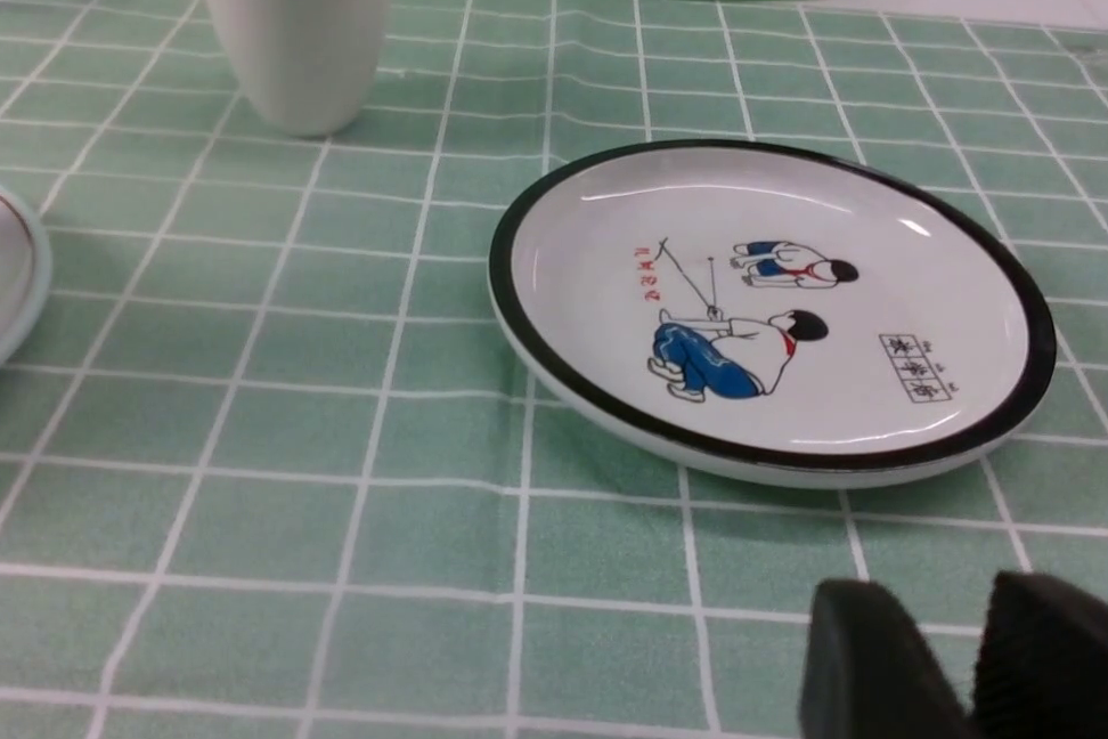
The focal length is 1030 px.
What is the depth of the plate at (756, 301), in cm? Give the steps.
True span ≈ 17.4 cm
Edges: (491, 247), (1049, 380)
Span in the image = sqrt((1049 - 491)^2 + (380 - 247)^2) = 574 px
Distance = focal length * true span / span in the image = 1030 * 17.4 / 574 = 31.2 cm
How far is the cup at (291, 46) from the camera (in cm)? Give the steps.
True span ≈ 6.4 cm
Edges: (221, 46), (383, 46)
Span in the image = 383 - 221 = 162 px
Distance = focal length * true span / span in the image = 1030 * 6.4 / 162 = 40.7 cm
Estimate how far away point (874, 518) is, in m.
0.286
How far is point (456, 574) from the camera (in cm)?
26.4
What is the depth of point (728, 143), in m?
0.400
